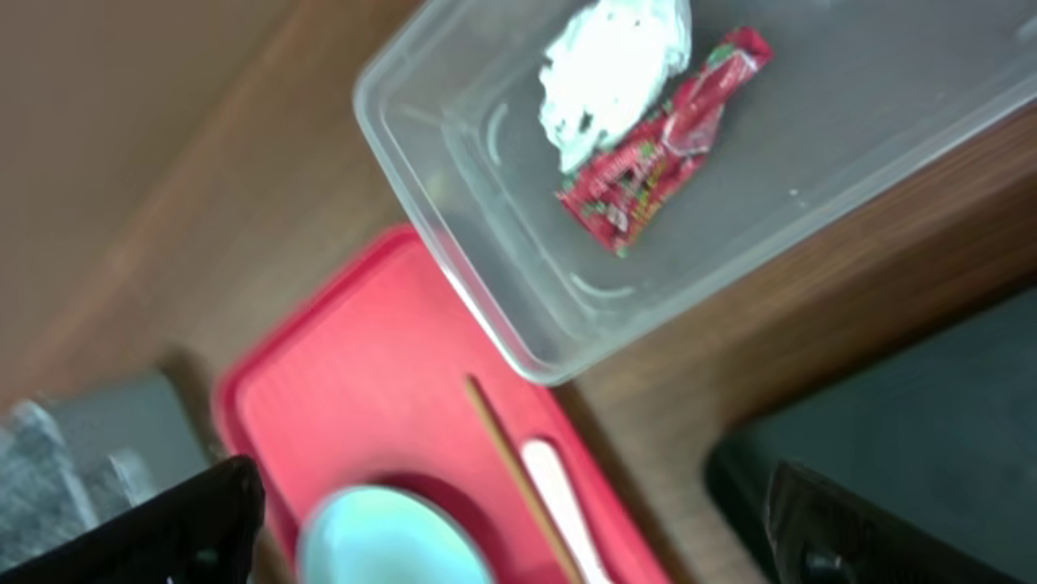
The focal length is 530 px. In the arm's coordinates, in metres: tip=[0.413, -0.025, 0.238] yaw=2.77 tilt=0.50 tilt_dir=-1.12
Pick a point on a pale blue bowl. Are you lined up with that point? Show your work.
Pale blue bowl: at (383, 537)
Where the gripper would land: (640, 339)
Error right in the image ≈ -0.213 m
Error up in the image ≈ -0.198 m
Image right, in the arm's axes = (cos(yaw), sin(yaw)) = (cos(2.77), sin(2.77)) = (-0.932, 0.363)
Image up, in the arm's axes = (-sin(yaw), cos(yaw)) = (-0.363, -0.932)
Move = error right * image right + error up * image up = -0.213 * (-0.932, 0.363) + (-0.198) * (-0.363, -0.932) = (0.270, 0.107) m
Goal = tip + move = (0.413, -0.025) + (0.270, 0.107) = (0.683, 0.082) m
Distance to move = sqrt(0.270^2 + 0.107^2) = 0.290 m
Lined up (within 0.02 m)? 0.290 >= 0.02, so no
